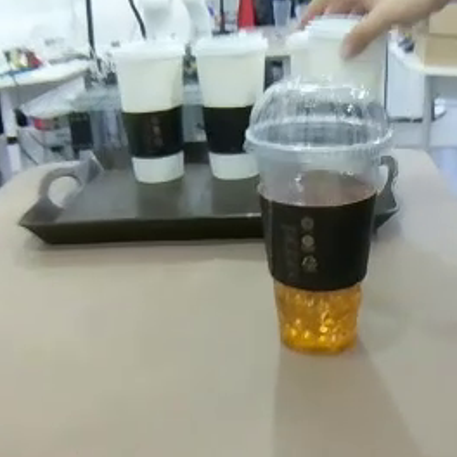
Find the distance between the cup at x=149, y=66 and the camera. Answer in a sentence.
The camera is 674 millimeters from the cup at x=149, y=66.

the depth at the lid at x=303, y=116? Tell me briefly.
Roughly 351 millimeters.

